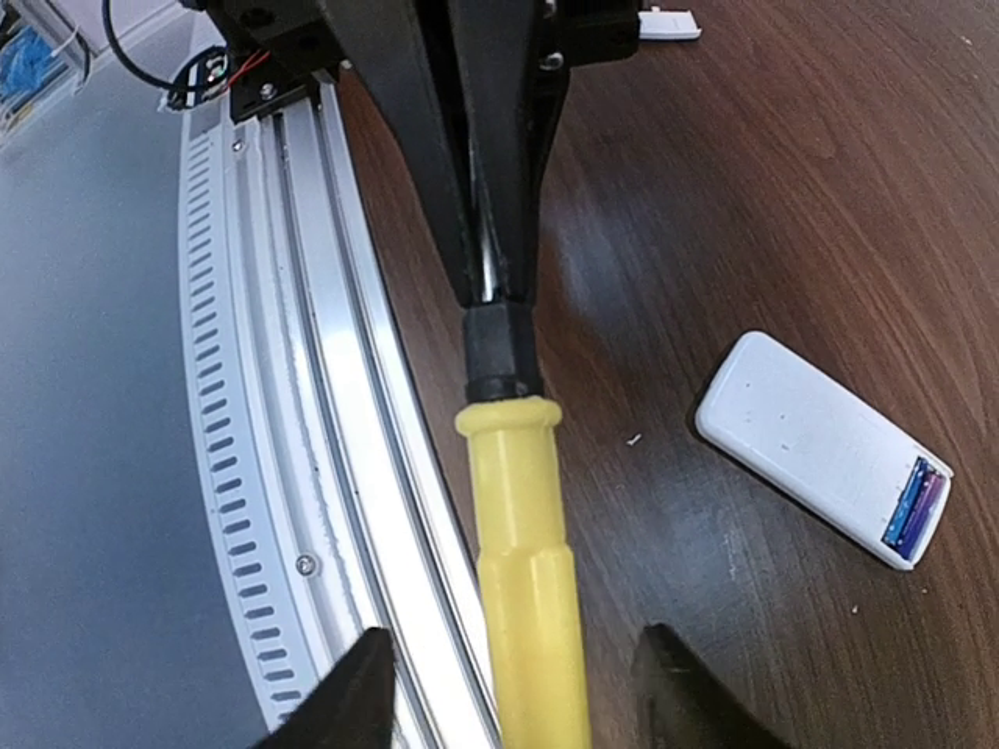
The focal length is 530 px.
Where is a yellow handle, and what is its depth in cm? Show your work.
Location: (525, 560)
Edges: (479, 580), (573, 572)
Size in pixels = sqrt((573 - 479)^2 + (580 - 572)^2) = 94 px
Physical size ≈ 1.5 cm
Depth = focal length * physical size / size in pixels = 530 * 1.5 / 94 = 8.5 cm
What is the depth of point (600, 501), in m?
0.221
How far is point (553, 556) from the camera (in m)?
0.081
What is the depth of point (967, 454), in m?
0.199
